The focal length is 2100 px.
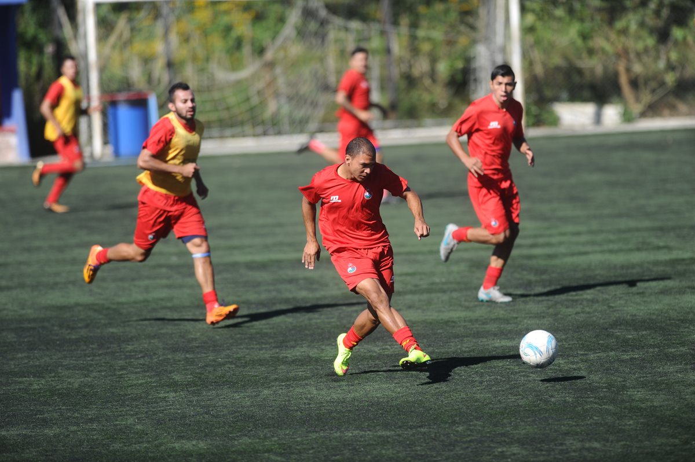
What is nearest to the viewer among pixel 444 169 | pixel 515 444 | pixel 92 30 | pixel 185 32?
pixel 515 444

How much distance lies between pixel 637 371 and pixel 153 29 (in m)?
44.8

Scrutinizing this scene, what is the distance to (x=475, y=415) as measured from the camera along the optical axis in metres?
11.1

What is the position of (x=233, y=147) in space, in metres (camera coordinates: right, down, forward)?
(-2.76, -2.02, 50.84)

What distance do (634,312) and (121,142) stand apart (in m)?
32.2

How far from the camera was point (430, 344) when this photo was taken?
14.5m

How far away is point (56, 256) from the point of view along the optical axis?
75.2ft

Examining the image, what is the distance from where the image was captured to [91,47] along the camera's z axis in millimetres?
46687

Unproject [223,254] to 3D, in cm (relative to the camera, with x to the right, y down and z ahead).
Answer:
(-133, 25, 2259)

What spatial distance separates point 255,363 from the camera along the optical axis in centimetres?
1384

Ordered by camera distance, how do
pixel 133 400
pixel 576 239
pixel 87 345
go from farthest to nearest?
pixel 576 239 → pixel 87 345 → pixel 133 400

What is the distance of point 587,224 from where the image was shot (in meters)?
24.4

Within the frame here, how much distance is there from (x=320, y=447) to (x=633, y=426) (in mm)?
1577

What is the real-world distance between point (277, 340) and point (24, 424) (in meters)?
3.83

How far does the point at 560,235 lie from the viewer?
76.0ft

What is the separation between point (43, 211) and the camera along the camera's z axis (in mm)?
30406

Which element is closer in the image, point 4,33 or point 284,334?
point 284,334

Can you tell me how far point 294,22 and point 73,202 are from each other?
23930mm

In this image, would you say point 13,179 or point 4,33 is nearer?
point 13,179

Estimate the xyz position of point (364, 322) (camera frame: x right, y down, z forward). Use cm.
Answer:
(10, 56, 1296)

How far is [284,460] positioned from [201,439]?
88 cm

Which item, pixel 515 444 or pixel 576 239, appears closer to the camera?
pixel 515 444

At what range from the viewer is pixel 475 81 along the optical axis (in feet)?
180
